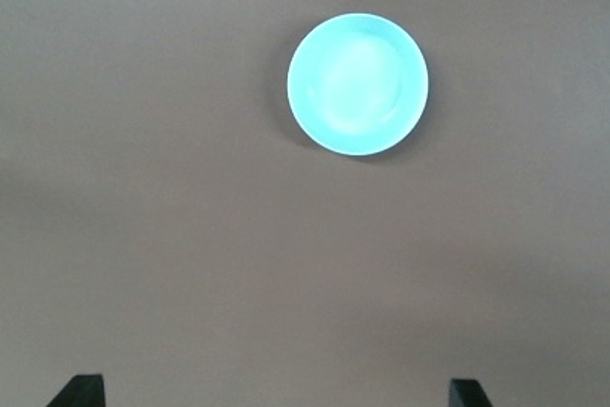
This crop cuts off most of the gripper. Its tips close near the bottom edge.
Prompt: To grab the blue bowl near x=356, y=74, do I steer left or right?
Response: right

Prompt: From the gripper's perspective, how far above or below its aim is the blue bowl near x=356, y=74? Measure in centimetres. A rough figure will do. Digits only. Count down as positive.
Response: -11

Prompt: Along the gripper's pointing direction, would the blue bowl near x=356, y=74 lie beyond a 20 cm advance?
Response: Yep

